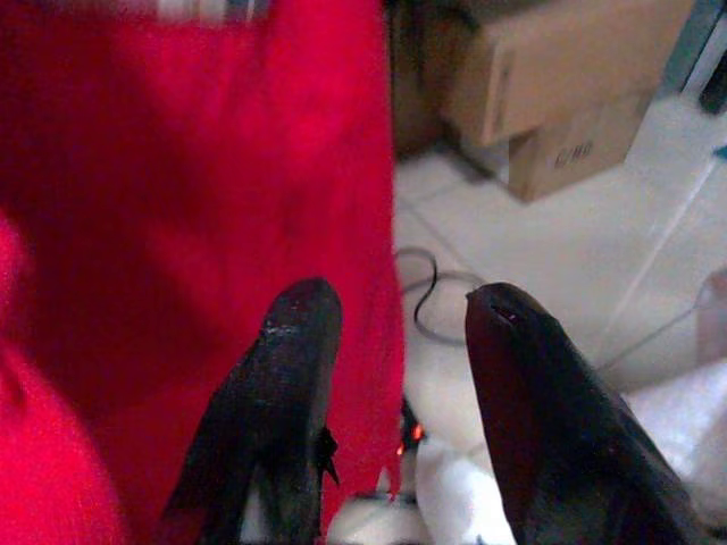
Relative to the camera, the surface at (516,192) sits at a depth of 106.4 centimetres.
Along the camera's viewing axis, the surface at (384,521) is 69.2 centimetres out.
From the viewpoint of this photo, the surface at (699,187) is 103.8 centimetres away.
